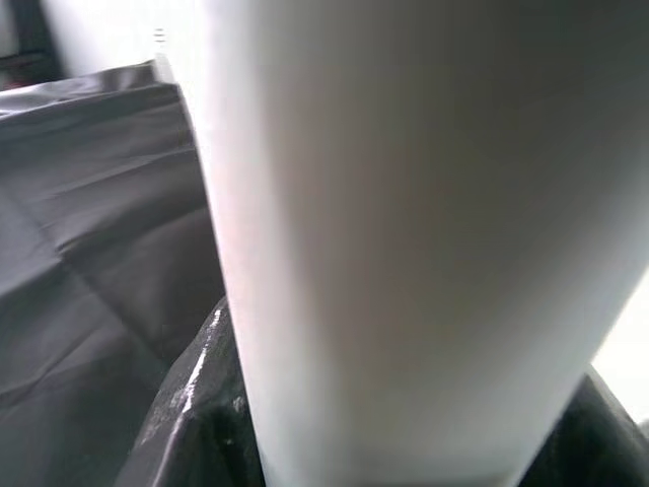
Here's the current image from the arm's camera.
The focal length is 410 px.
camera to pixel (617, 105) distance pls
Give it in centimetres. Around 4.1 cm.
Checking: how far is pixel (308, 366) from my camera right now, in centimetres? Around 5.6 cm.
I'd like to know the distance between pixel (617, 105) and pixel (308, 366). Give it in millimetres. Around 47 mm.
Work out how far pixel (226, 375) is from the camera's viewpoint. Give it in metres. Around 0.061 m.
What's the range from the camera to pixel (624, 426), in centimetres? Around 5.8 cm.
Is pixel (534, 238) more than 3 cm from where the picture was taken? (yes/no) Yes.
